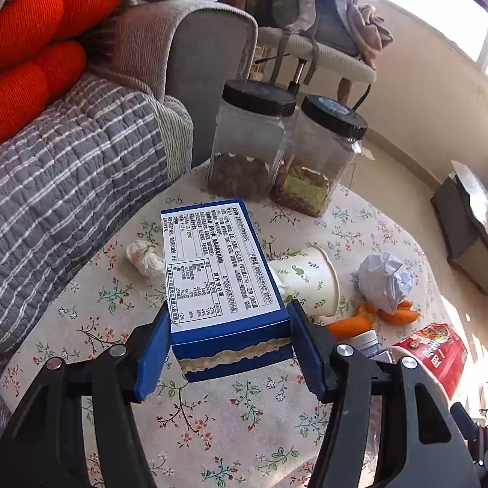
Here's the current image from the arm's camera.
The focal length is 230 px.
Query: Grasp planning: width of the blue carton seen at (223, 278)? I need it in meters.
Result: To grasp the blue carton seen at (223, 278), the gripper must open about 0.05 metres.
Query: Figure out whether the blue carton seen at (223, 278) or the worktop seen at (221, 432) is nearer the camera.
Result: Between the worktop seen at (221, 432) and the blue carton seen at (223, 278), the one that comes first in depth is the blue carton.
